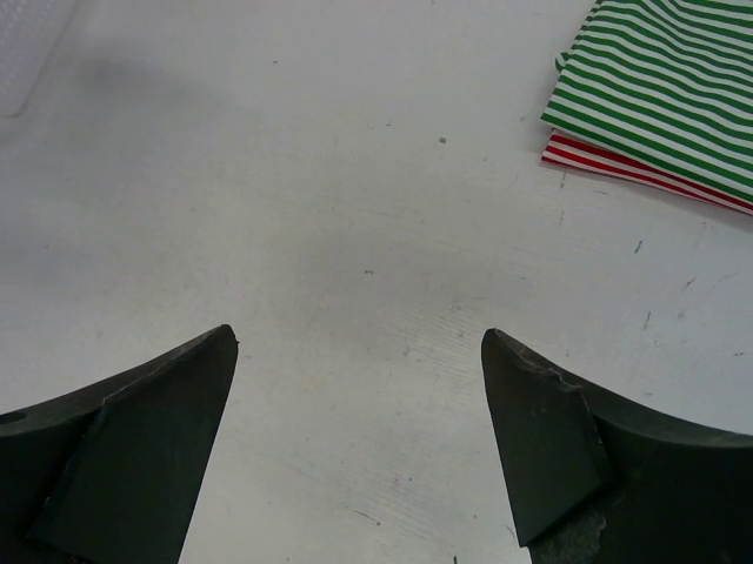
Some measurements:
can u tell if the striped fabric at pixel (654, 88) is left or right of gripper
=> The answer is right.
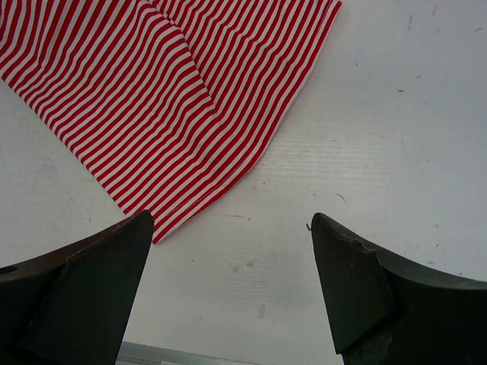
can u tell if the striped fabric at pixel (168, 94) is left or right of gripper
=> The answer is left.
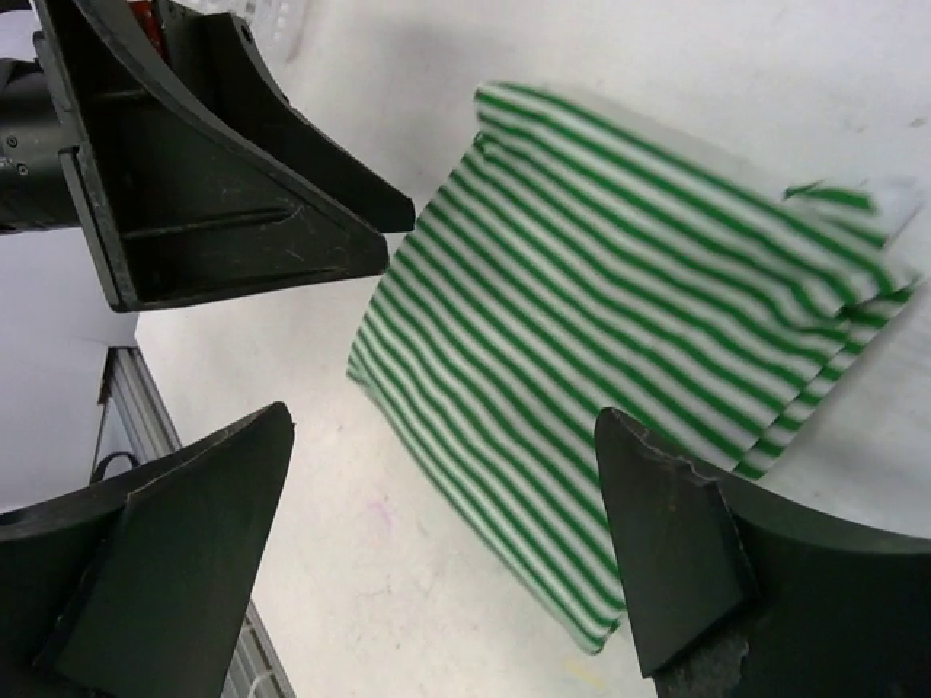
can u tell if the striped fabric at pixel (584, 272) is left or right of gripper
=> The answer is right.
